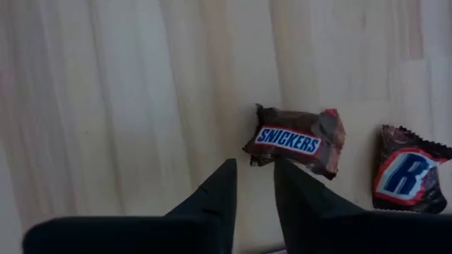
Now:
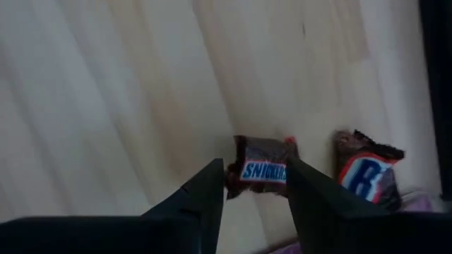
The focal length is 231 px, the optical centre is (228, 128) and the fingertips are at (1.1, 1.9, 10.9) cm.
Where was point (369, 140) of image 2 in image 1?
[415, 136]
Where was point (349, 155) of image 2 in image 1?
[393, 149]
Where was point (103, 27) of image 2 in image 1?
out of view
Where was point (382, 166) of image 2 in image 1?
[429, 163]
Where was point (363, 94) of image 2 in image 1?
[412, 92]
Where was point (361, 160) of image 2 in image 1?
[406, 154]
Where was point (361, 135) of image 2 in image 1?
[406, 132]
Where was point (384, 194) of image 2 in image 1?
[428, 191]
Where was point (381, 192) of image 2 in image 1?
[424, 189]
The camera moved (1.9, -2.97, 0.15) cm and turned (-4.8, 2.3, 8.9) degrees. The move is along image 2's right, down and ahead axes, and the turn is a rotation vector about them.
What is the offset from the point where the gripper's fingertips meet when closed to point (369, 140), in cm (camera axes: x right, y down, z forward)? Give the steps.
In image 1: (415, 136)
Lens distortion: small
With the camera's turn undone = (415, 136) rotated by (4.8, -2.3, -8.9) degrees = (399, 89)
Parallax in y = 89 − 140 = -51 px
Pixels from centre = 89 − 128 = -39 px
Depth = (focal length × move down − pixels from centre × move ahead) / parallax = (231 × (-2.97) − (-39) × 0.15) / (-51) = (-686.07 − (-5.85)) / (-51) = -680.22 / (-51) = 13.3 cm
Right of the camera = (x − centre x) × depth / focal length = (369 − 228) × 13.3 / 231 = 8.1 cm
Down from the camera = (y − centre y) × depth / focal length = (140 − 128) × 13.3 / 231 = 0.7 cm
Offset = (right, down, depth) − fingertips = (8.1, 0.7, 13.3) − (1.1, 1.9, 10.9) = (7.0, -1.2, 2.4) cm
Between the fingers? no
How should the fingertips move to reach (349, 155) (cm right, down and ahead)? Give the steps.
In image 1: (393, 149)
Lens distortion: small
With the camera's turn undone = (393, 149) rotated by (4.8, -2.3, -8.9) degrees = (379, 105)
Parallax in y = 105 − 155 = -50 px
Pixels from centre = 105 − 128 = -23 px
Depth = (focal length × move down − pixels from centre × move ahead) / parallax = (231 × (-2.97) − (-23) × 0.15) / (-50) = (-686.07 − (-3.45)) / (-50) = -682.62 / (-50) = 13.7 cm
Right of the camera = (x − centre x) × depth / focal length = (349 − 228) × 13.7 / 231 = 7.2 cm
Down from the camera = (y − centre y) × depth / focal length = (155 − 128) × 13.7 / 231 = 1.6 cm
Offset = (right, down, depth) − fingertips = (7.2, 1.6, 13.7) − (1.1, 1.9, 10.9) = (6.1, -0.3, 2.8) cm
Between the fingers? no
